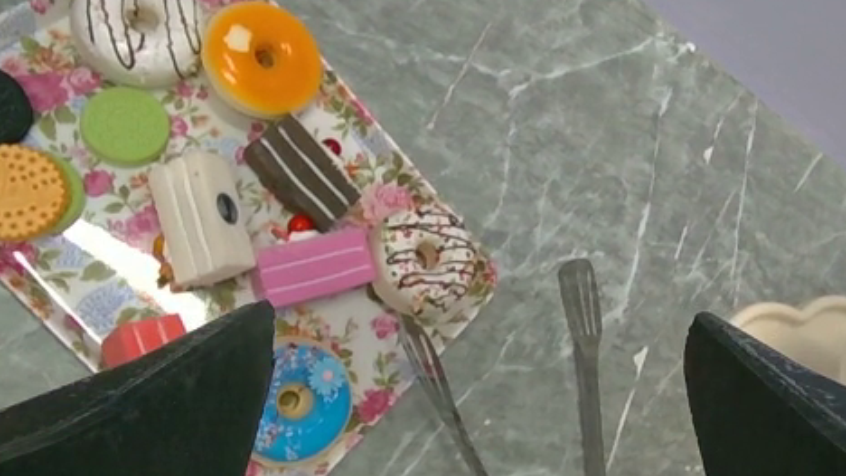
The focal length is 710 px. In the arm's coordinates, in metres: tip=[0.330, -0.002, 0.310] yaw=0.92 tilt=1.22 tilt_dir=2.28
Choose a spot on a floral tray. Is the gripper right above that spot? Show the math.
Floral tray: pixel (87, 277)
Spot straight below the gripper: (236, 394)
Offset right in the picture ≈ -0.082 m
Offset up in the picture ≈ 0.056 m
Picture right, in the arm's axes = (cos(yaw), sin(yaw)) = (cos(0.92), sin(0.92)) = (0.606, 0.796)
Picture up, in the arm's axes = (-sin(yaw), cos(yaw)) = (-0.796, 0.606)
Move = offset right × picture right + offset up × picture up = -0.082 × (0.606, 0.796) + 0.056 × (-0.796, 0.606) = (-0.094, -0.031) m
Goal = tip + move = (0.330, -0.002) + (-0.094, -0.031) = (0.236, -0.033) m
Distance to move = √((-0.094)² + (-0.031)²) = 0.099 m
Lined up (within 0.02 m)? 0.099 ≥ 0.02, so no
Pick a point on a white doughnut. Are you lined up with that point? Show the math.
White doughnut: pixel (136, 17)
Spot straight below the gripper: (236, 394)
Offset right in the picture ≈ -0.080 m
Offset up in the picture ≈ 0.198 m
Picture right, in the arm's axes = (cos(yaw), sin(yaw)) = (cos(0.92), sin(0.92)) = (0.606, 0.796)
Picture up, in the arm's axes = (-sin(yaw), cos(yaw)) = (-0.796, 0.606)
Move = offset right × picture right + offset up × picture up = -0.080 × (0.606, 0.796) + 0.198 × (-0.796, 0.606) = (-0.206, 0.056) m
Goal = tip + move = (0.330, -0.002) + (-0.206, 0.056) = (0.124, 0.054) m
Distance to move = √((-0.206)² + 0.056²) = 0.213 m
Lined up (within 0.02 m)? 0.213 ≥ 0.02, so no
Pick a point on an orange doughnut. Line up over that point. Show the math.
Orange doughnut: pixel (261, 53)
Spot straight below the gripper: (236, 394)
Offset right in the picture ≈ -0.012 m (measured in the arm's xy plane; from this camera angle, the point appears right of the landing spot)
Offset up in the picture ≈ 0.194 m
Picture right, in the arm's axes = (cos(yaw), sin(yaw)) = (cos(0.92), sin(0.92)) = (0.606, 0.796)
Picture up, in the arm's axes = (-sin(yaw), cos(yaw)) = (-0.796, 0.606)
Move = offset right × picture right + offset up × picture up = -0.012 × (0.606, 0.796) + 0.194 × (-0.796, 0.606) = (-0.162, 0.108) m
Goal = tip + move = (0.330, -0.002) + (-0.162, 0.108) = (0.168, 0.106) m
Distance to move = √((-0.162)² + 0.108²) = 0.195 m
Already lined up (within 0.02 m)? 0.195 ≥ 0.02, so no
